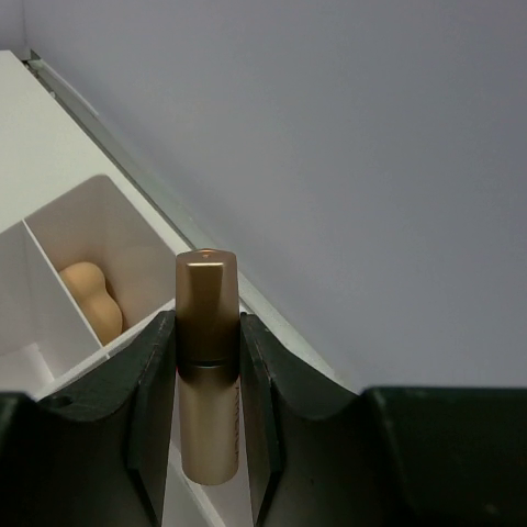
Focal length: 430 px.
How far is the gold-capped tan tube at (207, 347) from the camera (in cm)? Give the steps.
Real span: about 7.6 cm
Edge pixels: (207, 249), (207, 484)
Span in pixels = 484 - 249 = 235 px
Distance = focal length * real span / span in pixels = 430 * 7.6 / 235 = 13.9 cm
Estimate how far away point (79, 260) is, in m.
0.27
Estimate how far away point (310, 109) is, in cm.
29.4
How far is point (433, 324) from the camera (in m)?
0.28
